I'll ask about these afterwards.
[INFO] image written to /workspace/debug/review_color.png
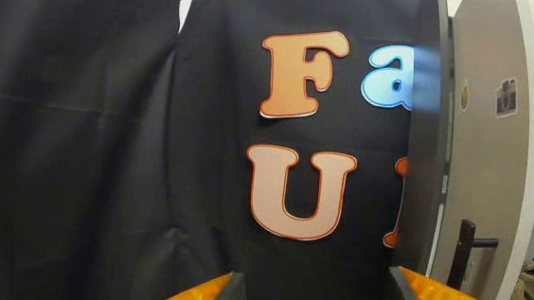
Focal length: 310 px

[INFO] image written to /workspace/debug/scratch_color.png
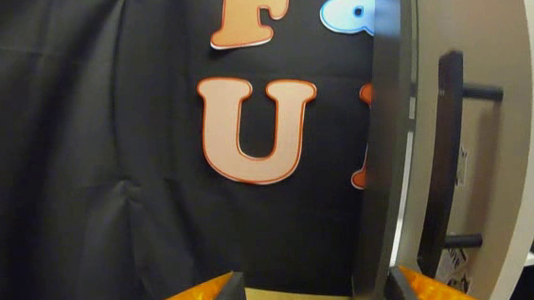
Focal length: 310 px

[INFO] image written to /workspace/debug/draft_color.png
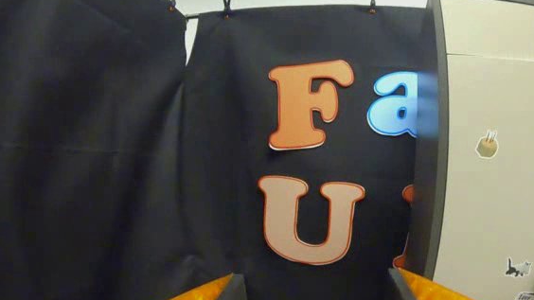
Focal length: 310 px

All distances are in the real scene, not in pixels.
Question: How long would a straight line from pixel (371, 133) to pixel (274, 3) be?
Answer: around 73.4 centimetres

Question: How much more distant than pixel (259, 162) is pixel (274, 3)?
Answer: around 15.6 centimetres

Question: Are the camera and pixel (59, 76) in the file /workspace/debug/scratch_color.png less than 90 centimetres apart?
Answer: yes

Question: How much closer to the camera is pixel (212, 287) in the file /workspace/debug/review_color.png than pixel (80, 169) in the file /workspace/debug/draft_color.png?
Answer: 52.4 centimetres

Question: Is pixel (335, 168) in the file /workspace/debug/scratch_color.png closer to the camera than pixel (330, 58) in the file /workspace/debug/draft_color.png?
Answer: yes

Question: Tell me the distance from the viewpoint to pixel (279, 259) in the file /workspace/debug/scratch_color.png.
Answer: around 81.0 centimetres

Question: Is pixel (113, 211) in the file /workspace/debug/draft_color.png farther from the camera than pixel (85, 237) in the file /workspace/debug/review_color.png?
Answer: yes

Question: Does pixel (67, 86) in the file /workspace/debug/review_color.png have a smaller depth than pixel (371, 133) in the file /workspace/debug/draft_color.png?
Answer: yes

